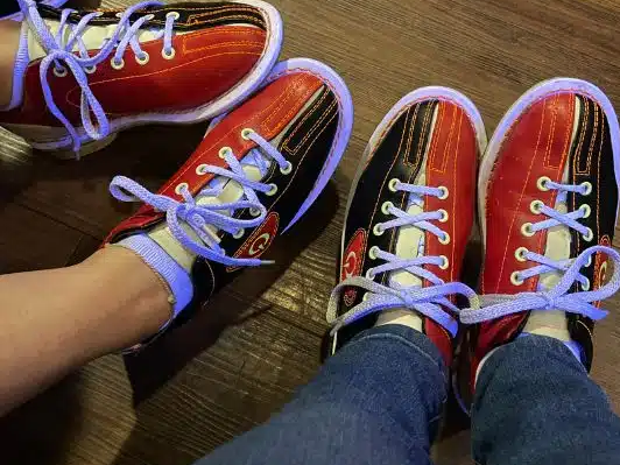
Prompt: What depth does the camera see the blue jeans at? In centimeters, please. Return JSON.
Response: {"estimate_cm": 59.4}

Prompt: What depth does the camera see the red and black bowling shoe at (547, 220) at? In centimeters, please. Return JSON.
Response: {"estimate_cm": 73.1}

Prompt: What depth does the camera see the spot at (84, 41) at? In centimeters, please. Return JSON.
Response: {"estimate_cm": 72.7}

